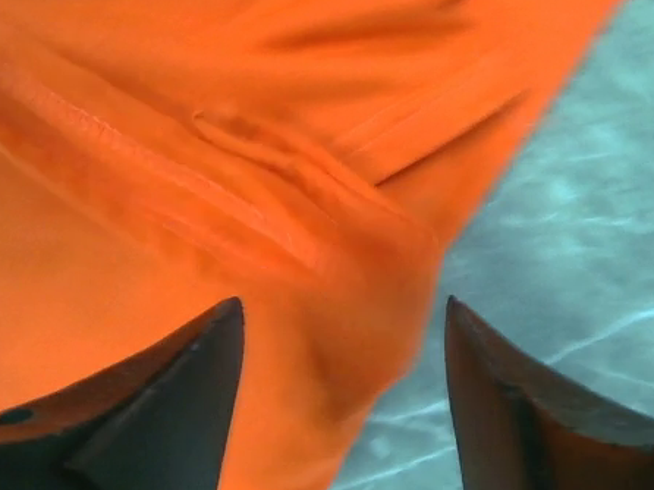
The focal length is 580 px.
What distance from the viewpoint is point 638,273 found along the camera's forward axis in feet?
0.66

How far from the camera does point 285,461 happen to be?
0.20m

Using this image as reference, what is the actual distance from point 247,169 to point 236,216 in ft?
0.05

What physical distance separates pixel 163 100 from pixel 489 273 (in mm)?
123

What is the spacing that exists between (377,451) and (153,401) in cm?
15.2

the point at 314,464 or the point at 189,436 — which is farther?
the point at 314,464

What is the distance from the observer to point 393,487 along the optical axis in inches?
8.87

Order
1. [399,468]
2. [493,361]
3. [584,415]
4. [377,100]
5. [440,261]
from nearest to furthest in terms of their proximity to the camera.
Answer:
1. [584,415]
2. [493,361]
3. [377,100]
4. [440,261]
5. [399,468]

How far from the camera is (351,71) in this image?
0.17 meters

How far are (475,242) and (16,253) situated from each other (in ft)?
0.51

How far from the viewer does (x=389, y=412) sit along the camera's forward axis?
21.7 centimetres

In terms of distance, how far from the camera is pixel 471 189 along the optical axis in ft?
0.62

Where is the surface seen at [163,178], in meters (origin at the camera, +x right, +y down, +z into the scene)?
(-0.050, -0.020, 0.180)

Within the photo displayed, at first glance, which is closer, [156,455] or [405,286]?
[156,455]

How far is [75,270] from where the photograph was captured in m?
0.20

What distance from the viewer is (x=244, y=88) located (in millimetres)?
177

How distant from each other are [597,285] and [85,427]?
182 millimetres

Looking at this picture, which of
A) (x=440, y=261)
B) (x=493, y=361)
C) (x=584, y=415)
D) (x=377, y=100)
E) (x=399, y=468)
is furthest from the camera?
(x=399, y=468)

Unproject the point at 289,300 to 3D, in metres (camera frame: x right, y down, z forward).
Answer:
(-0.012, 0.018, 0.187)

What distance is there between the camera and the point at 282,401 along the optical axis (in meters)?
0.20

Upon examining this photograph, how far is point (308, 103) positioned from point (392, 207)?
4.2 centimetres

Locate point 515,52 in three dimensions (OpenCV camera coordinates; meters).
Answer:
(0.058, -0.060, 0.174)
